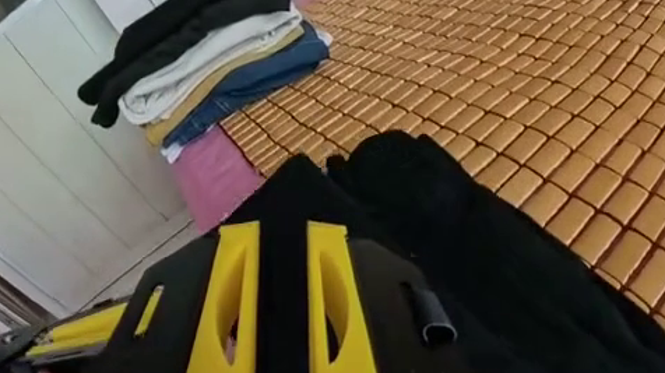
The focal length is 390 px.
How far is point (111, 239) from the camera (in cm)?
128.6
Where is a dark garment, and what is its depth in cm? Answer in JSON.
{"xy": [302, 56], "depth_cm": 53.3}
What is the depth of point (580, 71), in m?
0.315
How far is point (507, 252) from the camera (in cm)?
21.1
